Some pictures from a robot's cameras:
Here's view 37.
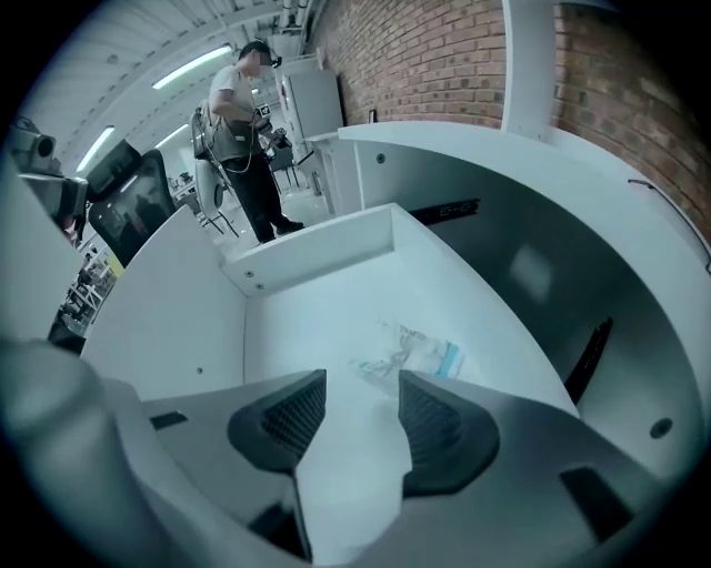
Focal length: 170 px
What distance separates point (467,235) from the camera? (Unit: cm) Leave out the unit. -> 37.5
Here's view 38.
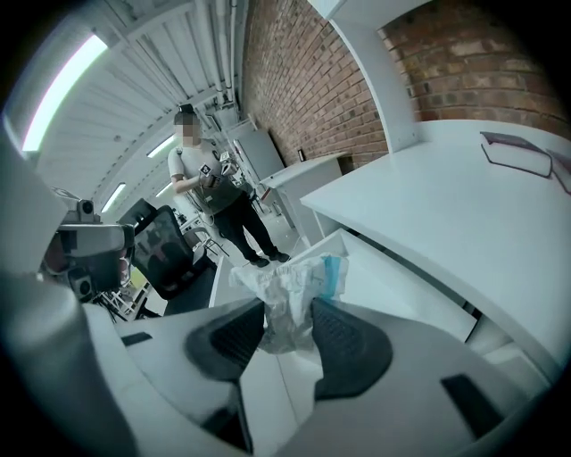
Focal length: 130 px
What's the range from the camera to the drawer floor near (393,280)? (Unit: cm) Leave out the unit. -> 21.7
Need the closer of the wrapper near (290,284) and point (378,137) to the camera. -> wrapper near (290,284)
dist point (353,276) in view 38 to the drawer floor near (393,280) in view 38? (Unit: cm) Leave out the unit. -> 10.4
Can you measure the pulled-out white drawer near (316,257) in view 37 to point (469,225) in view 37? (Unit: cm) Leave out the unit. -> 36.9
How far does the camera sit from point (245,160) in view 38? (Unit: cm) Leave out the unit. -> 200.2
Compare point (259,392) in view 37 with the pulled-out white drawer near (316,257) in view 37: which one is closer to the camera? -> point (259,392) in view 37
